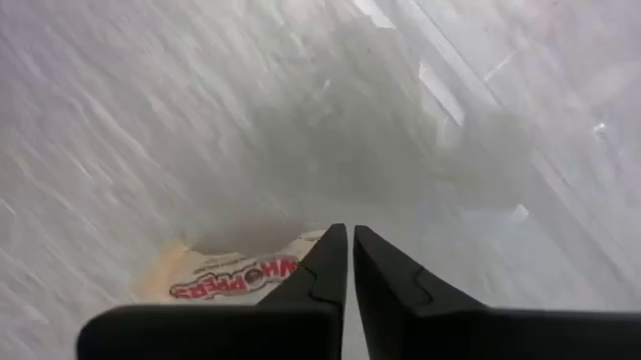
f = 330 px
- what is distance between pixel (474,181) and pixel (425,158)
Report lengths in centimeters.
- Roughly 2.0 centimetres.
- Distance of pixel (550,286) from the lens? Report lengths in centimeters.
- Around 12.9 centimetres.
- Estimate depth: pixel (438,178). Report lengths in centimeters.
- I'd estimate 12.3 centimetres.
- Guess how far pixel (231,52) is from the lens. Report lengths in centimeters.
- Roughly 12.0 centimetres from the viewpoint.
